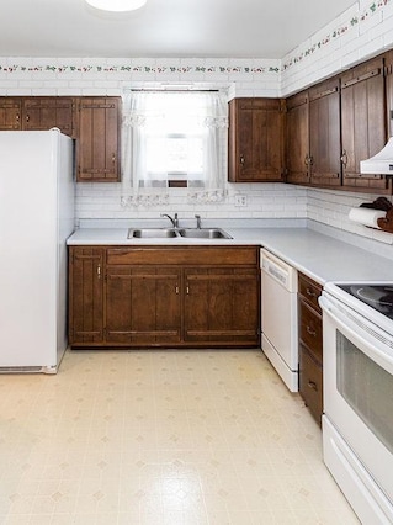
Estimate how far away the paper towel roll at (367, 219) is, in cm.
299.5
